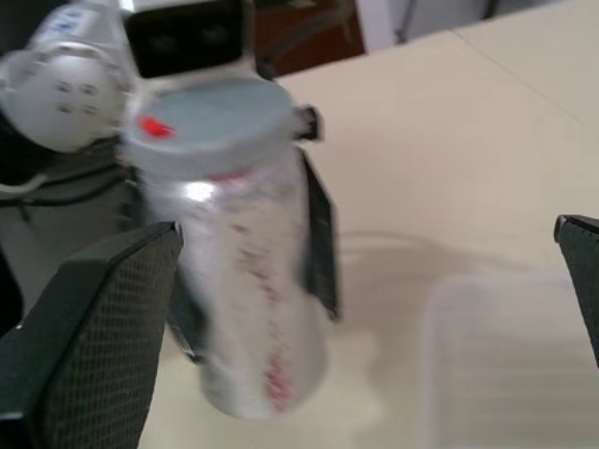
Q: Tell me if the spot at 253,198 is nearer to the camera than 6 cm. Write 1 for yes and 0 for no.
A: 0
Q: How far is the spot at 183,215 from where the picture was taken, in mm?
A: It's about 161 mm away.
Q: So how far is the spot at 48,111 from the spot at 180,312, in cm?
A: Somewhere around 15.0 cm.
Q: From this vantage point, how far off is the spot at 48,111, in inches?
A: 10.7 in, roughly.
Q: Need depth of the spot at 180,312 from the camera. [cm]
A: Roughly 18.2 cm from the viewpoint.
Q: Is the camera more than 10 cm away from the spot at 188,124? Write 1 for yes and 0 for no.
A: 1
